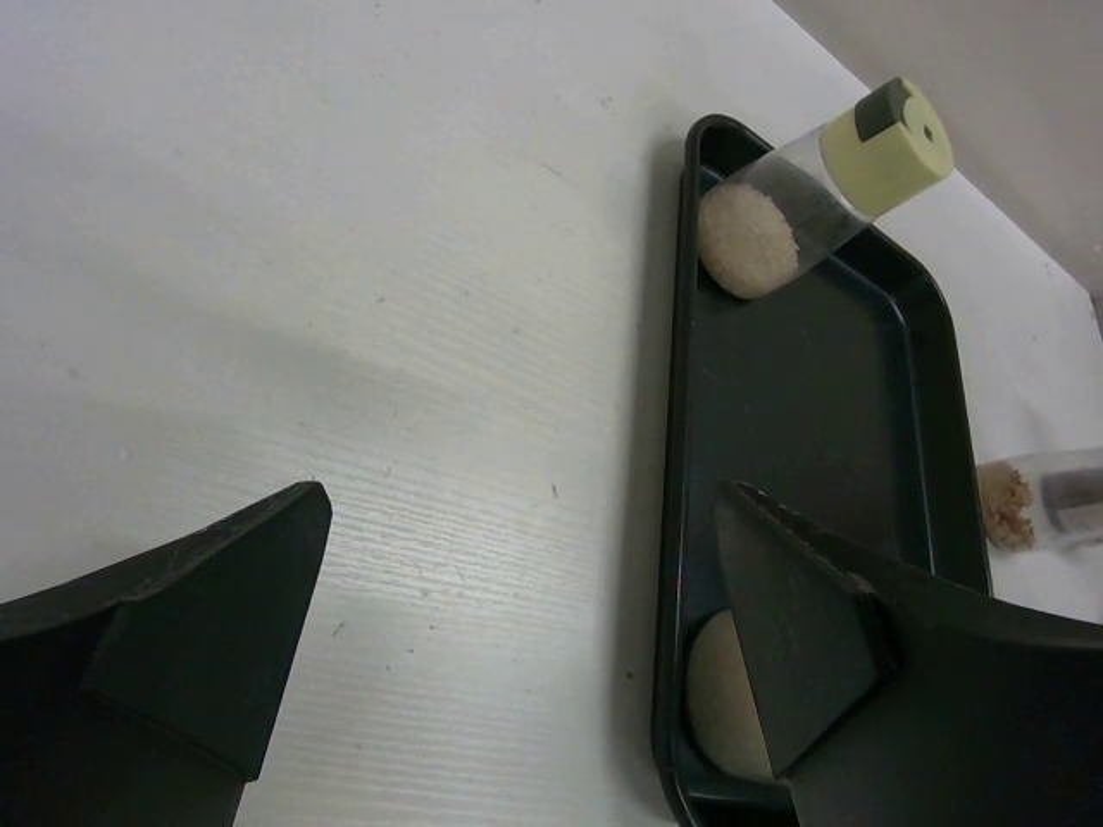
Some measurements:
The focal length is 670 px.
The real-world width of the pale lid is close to 5.4 centimeters.
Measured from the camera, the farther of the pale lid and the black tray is the black tray.
